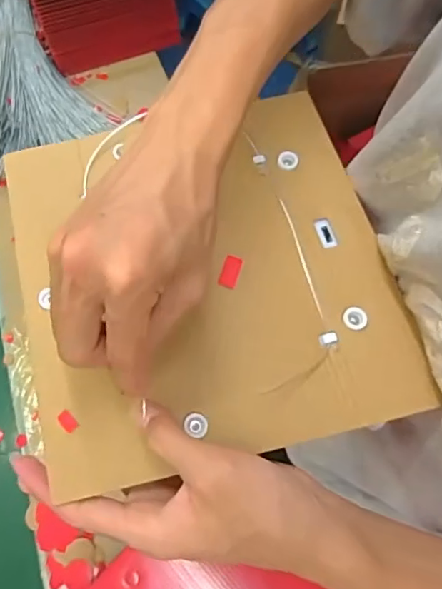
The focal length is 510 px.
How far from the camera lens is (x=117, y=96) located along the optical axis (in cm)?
80.2

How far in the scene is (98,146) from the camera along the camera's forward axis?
1.087 ft

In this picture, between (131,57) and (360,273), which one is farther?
(131,57)

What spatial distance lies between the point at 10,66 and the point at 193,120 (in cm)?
69.1

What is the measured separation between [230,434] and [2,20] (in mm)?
855

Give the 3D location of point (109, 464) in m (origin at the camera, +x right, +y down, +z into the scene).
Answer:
(-0.061, 0.088, 0.278)

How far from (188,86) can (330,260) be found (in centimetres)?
14.2

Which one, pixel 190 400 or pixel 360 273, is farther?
pixel 360 273

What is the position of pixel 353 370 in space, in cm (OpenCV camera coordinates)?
(7.0, 3.9, 30.8)

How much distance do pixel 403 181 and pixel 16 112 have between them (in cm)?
63.8

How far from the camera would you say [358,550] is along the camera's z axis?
27.1 centimetres

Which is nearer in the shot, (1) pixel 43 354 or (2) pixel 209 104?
(2) pixel 209 104

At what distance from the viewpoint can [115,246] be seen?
207 mm

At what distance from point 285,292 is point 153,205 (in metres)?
0.125

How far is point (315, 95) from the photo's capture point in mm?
1225

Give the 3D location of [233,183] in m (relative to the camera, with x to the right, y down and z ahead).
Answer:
(0.006, -0.075, 0.339)

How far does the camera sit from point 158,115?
0.245 metres

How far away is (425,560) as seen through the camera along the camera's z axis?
0.968 feet

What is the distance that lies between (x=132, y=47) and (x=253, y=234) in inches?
25.82

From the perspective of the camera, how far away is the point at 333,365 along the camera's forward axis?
1.007 ft

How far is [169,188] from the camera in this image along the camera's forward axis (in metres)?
0.228

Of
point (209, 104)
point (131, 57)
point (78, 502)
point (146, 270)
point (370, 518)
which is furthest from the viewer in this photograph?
point (131, 57)

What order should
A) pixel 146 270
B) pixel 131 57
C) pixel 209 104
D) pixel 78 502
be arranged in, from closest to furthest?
pixel 146 270 → pixel 209 104 → pixel 78 502 → pixel 131 57
